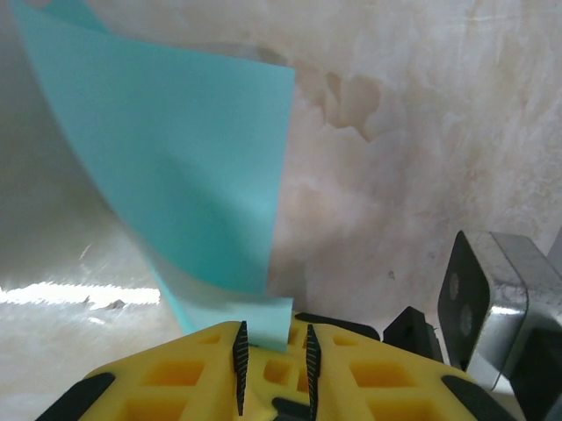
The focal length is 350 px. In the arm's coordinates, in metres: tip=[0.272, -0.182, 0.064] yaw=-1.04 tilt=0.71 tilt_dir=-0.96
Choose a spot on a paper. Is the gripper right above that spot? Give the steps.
Paper: pixel (176, 158)
Where the gripper would land: (189, 262)
Offset right in the image ≈ -0.001 m
Offset up in the image ≈ 0.040 m
Image right, in the arm's axes = (cos(yaw), sin(yaw)) = (cos(-1.04), sin(-1.04)) = (0.506, -0.862)
Image up, in the arm's axes = (-sin(yaw), cos(yaw)) = (0.862, 0.506)
Move = offset right * image right + offset up * image up = -0.001 * (0.506, -0.862) + 0.040 * (0.862, 0.506) = (0.034, 0.021) m
Target = tip + move = (0.272, -0.182) + (0.034, 0.021) = (0.306, -0.161) m
Length of the move = sqrt(0.034^2 + 0.021^2) = 0.040 m
Lined up (within 0.02 m)? 0.040 >= 0.02, so no
